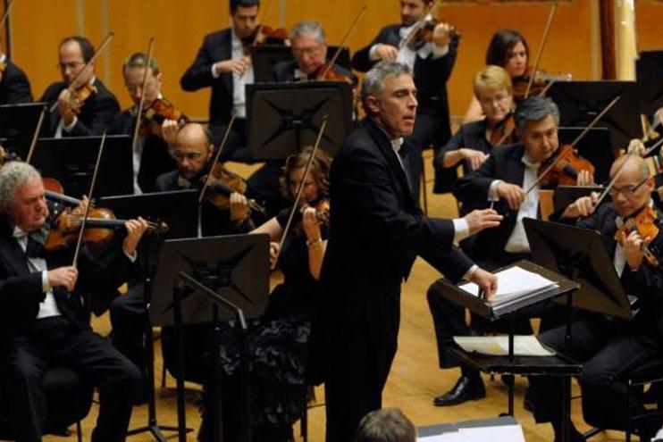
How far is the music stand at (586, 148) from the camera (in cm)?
1257.0
